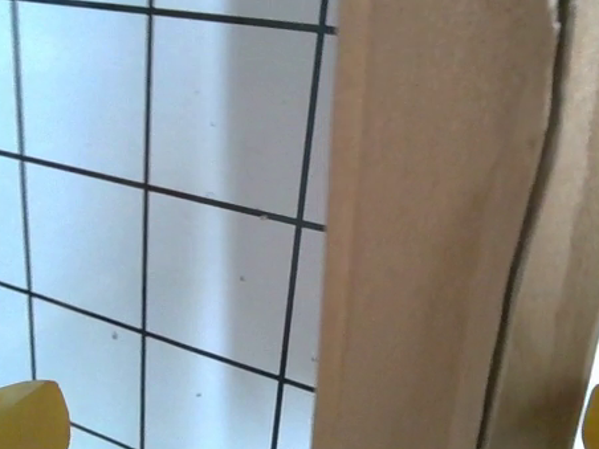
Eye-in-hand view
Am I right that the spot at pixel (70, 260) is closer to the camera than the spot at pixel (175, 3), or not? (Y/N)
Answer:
N.
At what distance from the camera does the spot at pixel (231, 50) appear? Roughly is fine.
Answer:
273 mm.
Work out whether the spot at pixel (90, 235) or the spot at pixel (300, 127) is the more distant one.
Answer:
The spot at pixel (90, 235).
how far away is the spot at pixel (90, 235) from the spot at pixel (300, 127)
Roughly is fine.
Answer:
165 mm.
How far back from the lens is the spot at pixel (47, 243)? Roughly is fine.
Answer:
361 mm.
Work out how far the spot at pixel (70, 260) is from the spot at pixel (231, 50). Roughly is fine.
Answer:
185 mm.
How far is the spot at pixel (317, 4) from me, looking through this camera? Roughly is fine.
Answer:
250 mm.
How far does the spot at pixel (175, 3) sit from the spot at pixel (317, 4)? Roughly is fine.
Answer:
80 mm.
